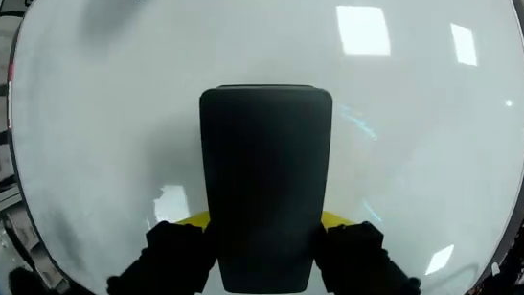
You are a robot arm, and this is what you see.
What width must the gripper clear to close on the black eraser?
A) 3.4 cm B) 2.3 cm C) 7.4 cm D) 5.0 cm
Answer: D) 5.0 cm
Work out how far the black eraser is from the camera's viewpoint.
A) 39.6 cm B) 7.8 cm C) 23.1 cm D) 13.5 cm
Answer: B) 7.8 cm
